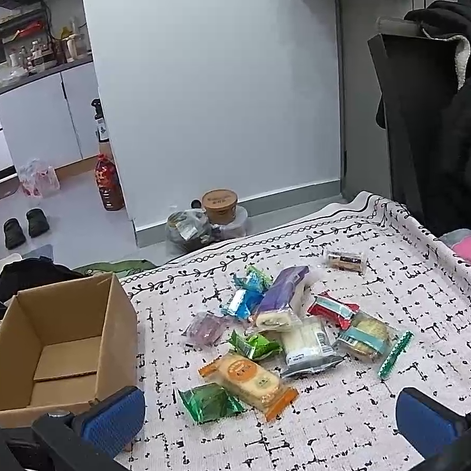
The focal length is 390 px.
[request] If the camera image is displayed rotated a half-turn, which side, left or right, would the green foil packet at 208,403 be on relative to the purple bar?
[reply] Right.
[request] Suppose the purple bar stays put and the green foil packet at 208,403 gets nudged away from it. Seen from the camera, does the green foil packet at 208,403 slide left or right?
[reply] Left.
